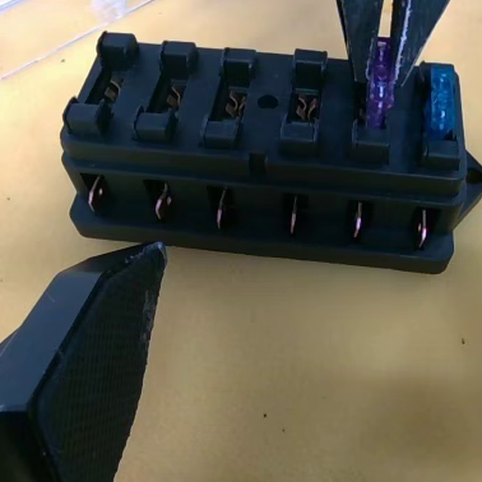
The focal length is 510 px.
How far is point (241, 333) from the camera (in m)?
0.12
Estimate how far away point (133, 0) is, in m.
0.19
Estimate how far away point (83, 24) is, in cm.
18.1
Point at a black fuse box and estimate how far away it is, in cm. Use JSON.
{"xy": [216, 149], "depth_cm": 11.4}
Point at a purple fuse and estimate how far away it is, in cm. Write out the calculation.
Pixel: (380, 73)
Opposite edges: (377, 128), (385, 38)
Apparent size = sqrt((385 - 377)**2 + (128 - 38)**2) = 90 px
Actual size ~ 2.0 cm
Distance from the camera = focal length * actual size / apparent size = 510 * 2.0 / 90 = 11.3 cm
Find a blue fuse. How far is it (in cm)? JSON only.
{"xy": [439, 109], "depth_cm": 11.2}
